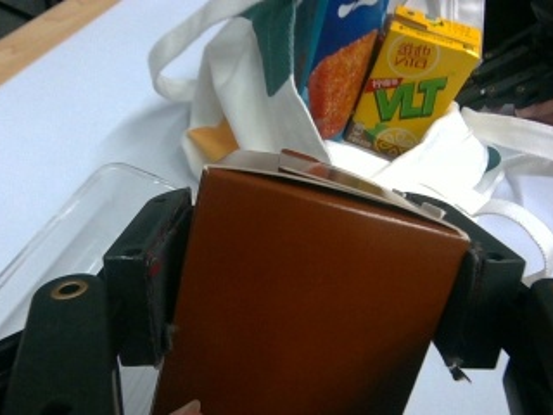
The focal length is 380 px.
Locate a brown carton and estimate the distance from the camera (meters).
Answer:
(301, 303), 0.077 meters

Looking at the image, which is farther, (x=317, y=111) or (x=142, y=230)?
(x=317, y=111)

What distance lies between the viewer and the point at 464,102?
0.343m

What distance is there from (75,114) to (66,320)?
0.998 feet

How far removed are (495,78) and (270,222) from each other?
0.356 meters

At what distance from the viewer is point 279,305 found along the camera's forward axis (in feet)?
0.253

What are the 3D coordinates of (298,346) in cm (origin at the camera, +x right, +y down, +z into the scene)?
(0.4, 2.9, 7.9)

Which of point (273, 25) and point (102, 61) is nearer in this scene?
point (273, 25)

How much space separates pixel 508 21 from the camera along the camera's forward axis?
0.360m

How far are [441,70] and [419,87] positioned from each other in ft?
0.063

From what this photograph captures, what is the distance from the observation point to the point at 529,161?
1.017ft

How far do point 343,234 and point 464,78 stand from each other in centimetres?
24.5

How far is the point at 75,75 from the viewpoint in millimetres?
342

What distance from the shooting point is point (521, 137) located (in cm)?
29.2

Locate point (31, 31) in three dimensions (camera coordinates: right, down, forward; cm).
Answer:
(-27.2, -19.5, 40.3)

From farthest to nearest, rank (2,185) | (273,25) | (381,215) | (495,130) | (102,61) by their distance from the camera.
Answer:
1. (102,61)
2. (495,130)
3. (2,185)
4. (273,25)
5. (381,215)

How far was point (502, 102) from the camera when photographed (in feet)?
1.088

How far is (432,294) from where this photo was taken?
0.078 metres
